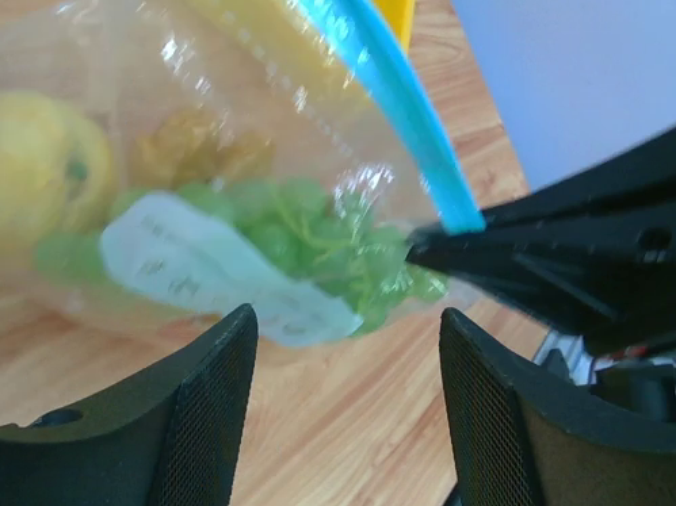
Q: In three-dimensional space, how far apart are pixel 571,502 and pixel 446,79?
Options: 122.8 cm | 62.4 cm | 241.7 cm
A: 62.4 cm
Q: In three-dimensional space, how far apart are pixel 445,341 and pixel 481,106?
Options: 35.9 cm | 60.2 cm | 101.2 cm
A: 60.2 cm
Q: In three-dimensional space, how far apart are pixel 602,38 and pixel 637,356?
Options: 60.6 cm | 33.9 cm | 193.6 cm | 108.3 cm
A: 60.6 cm
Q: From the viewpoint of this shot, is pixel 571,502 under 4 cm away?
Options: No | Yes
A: No
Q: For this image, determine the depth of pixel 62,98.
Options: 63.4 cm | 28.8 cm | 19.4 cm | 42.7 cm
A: 28.8 cm
